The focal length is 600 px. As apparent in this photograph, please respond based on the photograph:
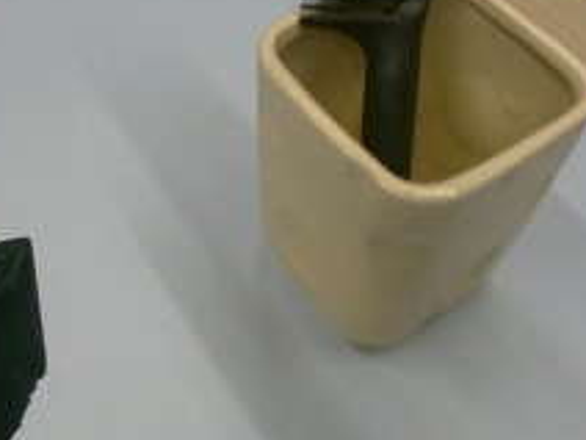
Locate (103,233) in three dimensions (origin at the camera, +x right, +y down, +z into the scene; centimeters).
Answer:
(-8.6, 0.6, 27.1)

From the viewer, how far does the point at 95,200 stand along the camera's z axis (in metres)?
0.282

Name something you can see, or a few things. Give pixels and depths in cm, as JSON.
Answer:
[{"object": "cup", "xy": [416, 195], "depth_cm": 15.0}, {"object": "comb", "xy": [388, 17], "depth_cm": 19.1}]

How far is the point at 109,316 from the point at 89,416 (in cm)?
4.1

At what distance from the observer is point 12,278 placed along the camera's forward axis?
0.250 ft

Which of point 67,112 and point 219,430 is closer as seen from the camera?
point 219,430

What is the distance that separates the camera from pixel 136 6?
1.180 feet

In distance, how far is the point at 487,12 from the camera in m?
0.191

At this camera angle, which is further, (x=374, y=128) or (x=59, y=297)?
(x=59, y=297)

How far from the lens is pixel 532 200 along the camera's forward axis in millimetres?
196

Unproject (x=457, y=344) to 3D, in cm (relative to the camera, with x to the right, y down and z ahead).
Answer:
(6.7, 5.1, 24.5)

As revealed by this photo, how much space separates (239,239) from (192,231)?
22mm

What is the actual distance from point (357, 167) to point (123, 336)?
0.453 feet

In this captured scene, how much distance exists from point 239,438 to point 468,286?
0.349 ft

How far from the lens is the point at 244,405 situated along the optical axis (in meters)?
0.230

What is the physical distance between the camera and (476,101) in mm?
213

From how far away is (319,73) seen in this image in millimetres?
210

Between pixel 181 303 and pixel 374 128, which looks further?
pixel 181 303
